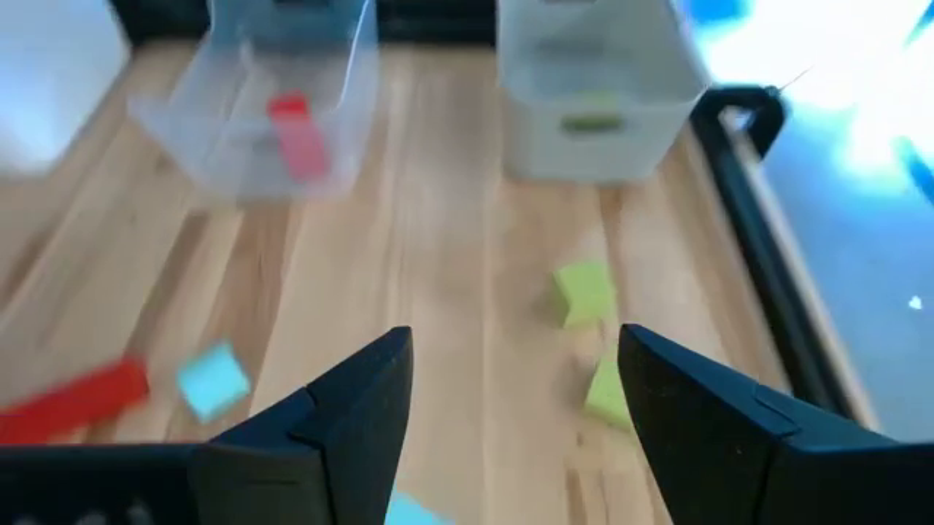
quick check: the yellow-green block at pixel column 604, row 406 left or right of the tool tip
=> right
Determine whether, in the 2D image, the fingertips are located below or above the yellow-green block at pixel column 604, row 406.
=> above
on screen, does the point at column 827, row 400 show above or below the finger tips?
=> below
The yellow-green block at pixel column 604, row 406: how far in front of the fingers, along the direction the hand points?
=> roughly 4.8 inches
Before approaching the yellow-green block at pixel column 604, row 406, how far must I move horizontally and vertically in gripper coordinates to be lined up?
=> right: 2.4 inches, down: 4.3 inches
